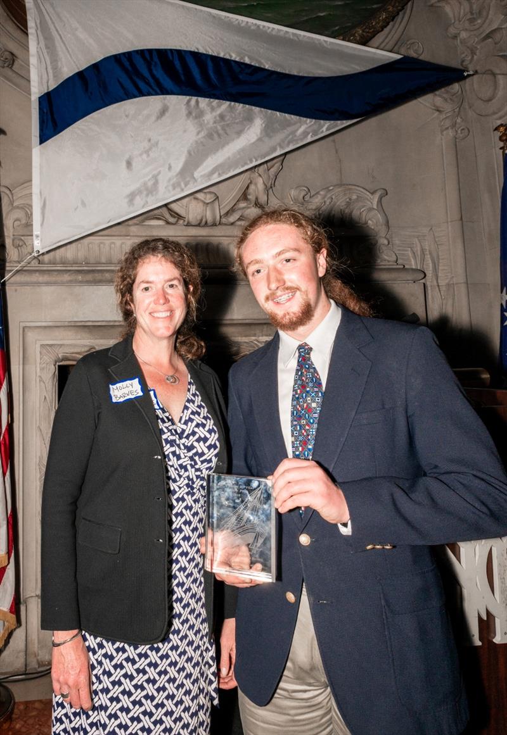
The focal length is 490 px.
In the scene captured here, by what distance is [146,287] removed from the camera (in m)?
2.08

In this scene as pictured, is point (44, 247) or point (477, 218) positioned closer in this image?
point (44, 247)

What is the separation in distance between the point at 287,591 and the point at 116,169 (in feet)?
11.0

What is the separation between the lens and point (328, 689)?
1.58 metres

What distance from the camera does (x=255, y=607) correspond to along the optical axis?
1.61m

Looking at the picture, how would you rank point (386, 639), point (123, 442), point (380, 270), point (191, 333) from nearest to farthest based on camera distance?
point (386, 639) < point (123, 442) < point (191, 333) < point (380, 270)

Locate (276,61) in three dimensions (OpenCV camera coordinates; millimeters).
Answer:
(190, -2509, 4012)

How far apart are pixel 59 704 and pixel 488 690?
193 cm

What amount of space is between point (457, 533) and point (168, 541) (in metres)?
1.00

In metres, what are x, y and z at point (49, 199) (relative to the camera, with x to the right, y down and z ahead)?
(-1.50, -1.24, 3.59)

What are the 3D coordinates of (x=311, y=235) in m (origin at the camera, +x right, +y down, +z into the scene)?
(0.21, -0.49, 1.80)

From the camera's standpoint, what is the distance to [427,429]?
1.36 meters

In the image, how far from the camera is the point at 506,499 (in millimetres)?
1268

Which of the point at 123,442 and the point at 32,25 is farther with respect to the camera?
the point at 32,25

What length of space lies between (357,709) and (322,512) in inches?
23.6

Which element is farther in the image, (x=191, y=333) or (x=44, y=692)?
(x=44, y=692)

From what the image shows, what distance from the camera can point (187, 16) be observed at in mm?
3859

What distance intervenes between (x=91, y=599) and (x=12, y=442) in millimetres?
2695

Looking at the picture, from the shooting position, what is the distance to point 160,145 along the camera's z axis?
3.82m

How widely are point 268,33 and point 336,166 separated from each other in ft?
4.08

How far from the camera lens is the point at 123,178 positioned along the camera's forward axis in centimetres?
375

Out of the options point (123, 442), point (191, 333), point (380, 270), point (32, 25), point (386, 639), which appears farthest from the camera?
point (380, 270)

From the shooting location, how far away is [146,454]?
1.80m
